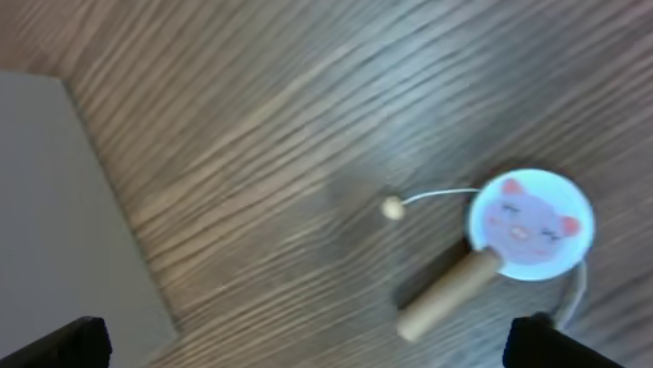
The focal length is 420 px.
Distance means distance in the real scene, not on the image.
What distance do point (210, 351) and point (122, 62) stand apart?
7.34 inches

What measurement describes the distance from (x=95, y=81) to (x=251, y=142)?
0.114m

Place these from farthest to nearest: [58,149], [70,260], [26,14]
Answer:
[26,14] → [58,149] → [70,260]

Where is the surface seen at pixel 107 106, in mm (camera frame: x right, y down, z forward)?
(-138, -49, 254)

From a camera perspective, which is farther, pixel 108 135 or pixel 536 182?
pixel 108 135

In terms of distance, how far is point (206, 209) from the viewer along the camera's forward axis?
24.4 cm

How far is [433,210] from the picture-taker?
0.690ft

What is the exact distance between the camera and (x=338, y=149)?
0.720ft

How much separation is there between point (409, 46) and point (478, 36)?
0.102 ft

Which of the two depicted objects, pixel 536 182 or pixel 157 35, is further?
pixel 157 35

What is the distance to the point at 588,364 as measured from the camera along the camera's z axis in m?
0.071

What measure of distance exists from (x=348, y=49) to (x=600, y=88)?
0.113m

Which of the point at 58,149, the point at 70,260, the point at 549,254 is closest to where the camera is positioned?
the point at 549,254

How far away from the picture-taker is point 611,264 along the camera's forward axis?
0.634 ft

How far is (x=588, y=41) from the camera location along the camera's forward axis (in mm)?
186

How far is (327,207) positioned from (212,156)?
0.241ft

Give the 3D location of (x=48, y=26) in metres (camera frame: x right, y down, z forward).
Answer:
(-0.181, -0.102, 0.259)

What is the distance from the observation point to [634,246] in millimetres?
190

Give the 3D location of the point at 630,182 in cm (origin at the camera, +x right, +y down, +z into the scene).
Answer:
(13.2, -0.1, 18.8)

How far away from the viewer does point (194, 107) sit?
23.8cm

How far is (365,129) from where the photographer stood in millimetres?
215

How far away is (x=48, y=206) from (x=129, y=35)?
110 mm
